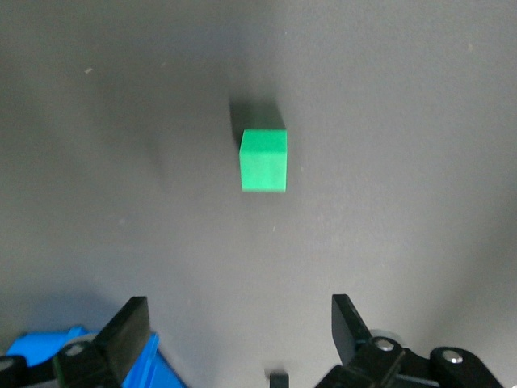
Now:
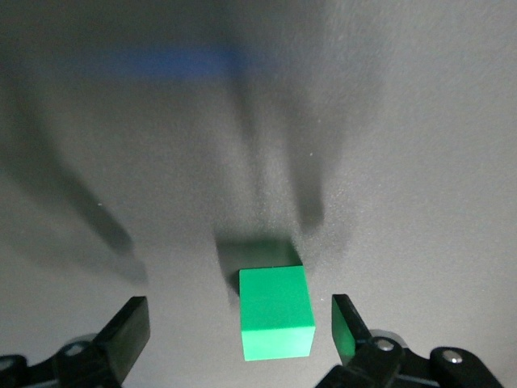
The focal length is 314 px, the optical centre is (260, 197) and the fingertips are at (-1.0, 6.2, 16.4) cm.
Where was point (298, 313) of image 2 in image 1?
[278, 147]
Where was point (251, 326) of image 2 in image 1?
[246, 151]
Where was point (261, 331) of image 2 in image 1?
[252, 153]
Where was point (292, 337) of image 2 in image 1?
[273, 165]
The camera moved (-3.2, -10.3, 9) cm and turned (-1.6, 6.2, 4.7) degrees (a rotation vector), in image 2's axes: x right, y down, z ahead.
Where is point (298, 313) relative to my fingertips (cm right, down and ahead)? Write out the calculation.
In image 1: (278, 147)
Lens distortion: small
Without the rotation = (278, 147) rotated by (1.6, -6.2, -4.7) degrees = (239, 138)
Disparity in y = 138 - 313 = -175 px
Pixels from centre = 138 - 197 = -59 px
Depth = (focal length * move down - pixels from centre * move ahead) / disparity = (314 * (-10.3) - (-59) * 9) / (-175) = (-3234.2 - (-531)) / (-175) = -2703.2 / (-175) = 15.4 cm
Right of the camera = (x - centre x) * depth / focal length = (298 - 260) * 15.4 / 314 = 1.9 cm
Down from the camera = (y - centre y) * depth / focal length = (313 - 197) * 15.4 / 314 = 5.7 cm
Offset = (right, down, depth) - fingertips = (1.9, 5.7, 15.4) - (-1.0, 6.2, 16.4) = (2.9, -0.5, -1.0) cm
Would closing now pinch that exact spot? maybe
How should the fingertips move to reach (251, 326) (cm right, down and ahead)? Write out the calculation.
In image 1: (246, 151)
Lens distortion: small
Without the rotation = (246, 151) rotated by (1.6, -6.2, -4.7) degrees = (207, 144)
Disparity in y = 144 - 326 = -182 px
Pixels from centre = 144 - 197 = -53 px
Depth = (focal length * move down - pixels from centre * move ahead) / disparity = (314 * (-10.3) - (-53) * 9) / (-182) = (-3234.2 - (-477)) / (-182) = -2757.2 / (-182) = 15.1 cm
Right of the camera = (x - centre x) * depth / focal length = (251 - 260) * 15.1 / 314 = -0.4 cm
Down from the camera = (y - centre y) * depth / focal length = (326 - 197) * 15.1 / 314 = 6.2 cm
Offset = (right, down, depth) - fingertips = (-0.4, 6.2, 15.1) - (-1.0, 6.2, 16.4) = (0.6, 0.0, -1.3) cm
Would closing now pinch that exact spot? yes
